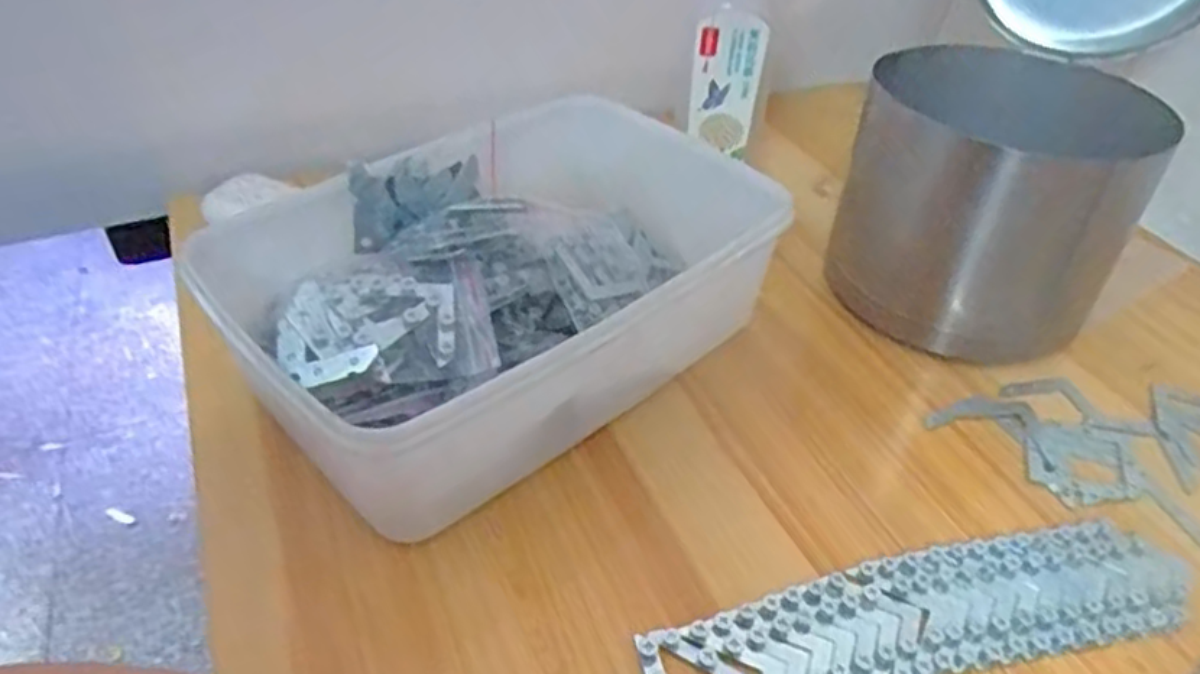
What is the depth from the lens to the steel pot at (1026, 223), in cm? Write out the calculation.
Edge pixels: (861, 111), (1157, 188)
Physical size across the view ≈ 17.3 cm
Apparent size = √((1157 - 861)² + (188 - 111)²) = 306 px
Focal length ≈ 830 px
Distance from the camera = focal length · physical size / apparent size = 830 · 17.3 / 306 = 46.9 cm
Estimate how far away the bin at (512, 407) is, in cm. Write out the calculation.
Edge pixels: (325, 478), (781, 185)
Physical size across the view ≈ 27.8 cm
Apparent size = √((781 - 325)² + (478 - 185)²) = 542 px
Distance from the camera = focal length · physical size / apparent size = 830 · 27.8 / 542 = 42.6 cm
